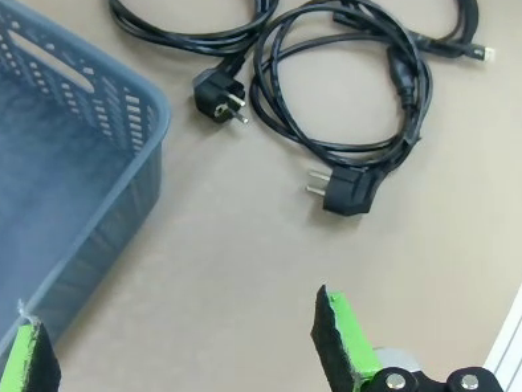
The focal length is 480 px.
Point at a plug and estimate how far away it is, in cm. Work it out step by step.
Pixel: (220, 96)
Edges: (221, 69), (221, 122)
Apparent span = 122 - 69 = 53 px
True span: about 4.2 cm
Depth = focal length * true span / apparent span = 480 * 4.2 / 53 = 38.0 cm
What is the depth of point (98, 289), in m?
0.35
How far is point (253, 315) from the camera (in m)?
0.34
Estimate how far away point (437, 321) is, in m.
0.34
